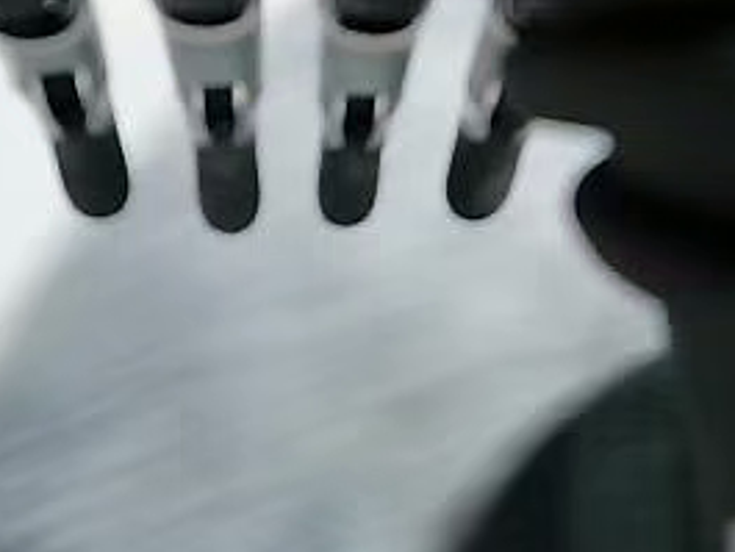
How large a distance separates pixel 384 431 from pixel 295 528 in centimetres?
12.4

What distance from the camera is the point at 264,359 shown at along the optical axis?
73.2cm

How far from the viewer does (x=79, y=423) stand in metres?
0.641

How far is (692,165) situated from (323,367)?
2.297 feet

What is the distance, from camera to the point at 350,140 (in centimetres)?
16.0

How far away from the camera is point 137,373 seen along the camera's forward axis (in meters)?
0.681

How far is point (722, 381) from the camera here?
2.48 inches

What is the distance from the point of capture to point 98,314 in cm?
69.4

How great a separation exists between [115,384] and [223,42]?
1.920ft

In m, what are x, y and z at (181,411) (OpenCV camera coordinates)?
(-0.149, 0.108, 0.677)

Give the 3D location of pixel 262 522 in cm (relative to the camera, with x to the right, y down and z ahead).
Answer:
(-8.2, 19.4, 65.6)

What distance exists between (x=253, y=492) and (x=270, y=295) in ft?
0.605

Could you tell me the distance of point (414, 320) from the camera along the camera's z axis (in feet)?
2.663

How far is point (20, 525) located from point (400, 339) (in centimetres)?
36.9

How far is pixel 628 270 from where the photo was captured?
0.066 m

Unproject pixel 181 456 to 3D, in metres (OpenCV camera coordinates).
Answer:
(-0.145, 0.141, 0.658)

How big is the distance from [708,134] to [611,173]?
0.013m

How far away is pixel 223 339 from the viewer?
2.381 feet
